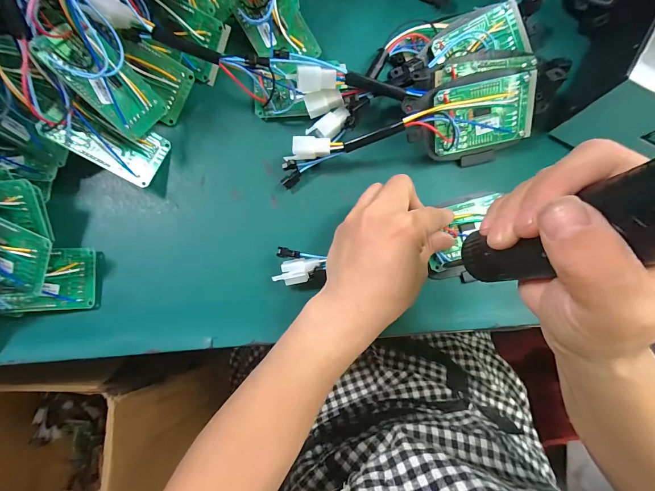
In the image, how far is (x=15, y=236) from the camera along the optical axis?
0.765ft

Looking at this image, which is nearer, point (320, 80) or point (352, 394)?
point (320, 80)

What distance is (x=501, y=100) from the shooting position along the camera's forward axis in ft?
0.813

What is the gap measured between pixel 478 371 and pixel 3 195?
0.506m

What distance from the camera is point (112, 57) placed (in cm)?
23.1

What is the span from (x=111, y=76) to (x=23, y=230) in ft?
0.417

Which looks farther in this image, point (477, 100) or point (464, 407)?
point (464, 407)

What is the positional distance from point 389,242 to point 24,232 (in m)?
0.258

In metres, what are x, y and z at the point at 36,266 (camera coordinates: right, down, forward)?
(-0.216, 0.016, 0.236)

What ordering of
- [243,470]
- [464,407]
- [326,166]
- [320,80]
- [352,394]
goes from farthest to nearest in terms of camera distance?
[352,394]
[464,407]
[326,166]
[320,80]
[243,470]

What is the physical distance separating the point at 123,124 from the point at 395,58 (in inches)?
9.12

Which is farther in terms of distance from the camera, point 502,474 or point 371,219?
point 502,474

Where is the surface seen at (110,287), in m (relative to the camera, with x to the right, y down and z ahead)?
(-0.181, 0.035, 0.264)

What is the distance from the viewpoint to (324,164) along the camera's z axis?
27.2 centimetres

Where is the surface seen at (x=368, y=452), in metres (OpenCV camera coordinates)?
(0.036, 0.184, 0.281)

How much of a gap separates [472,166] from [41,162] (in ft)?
1.179

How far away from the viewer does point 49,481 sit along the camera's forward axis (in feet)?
2.970

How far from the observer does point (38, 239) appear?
0.232m

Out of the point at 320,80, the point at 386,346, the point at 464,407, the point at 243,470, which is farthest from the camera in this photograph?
the point at 386,346

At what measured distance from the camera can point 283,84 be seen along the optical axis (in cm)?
27.0

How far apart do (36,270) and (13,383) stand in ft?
0.791

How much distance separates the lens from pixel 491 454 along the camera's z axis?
0.276 metres

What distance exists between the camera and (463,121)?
251 millimetres
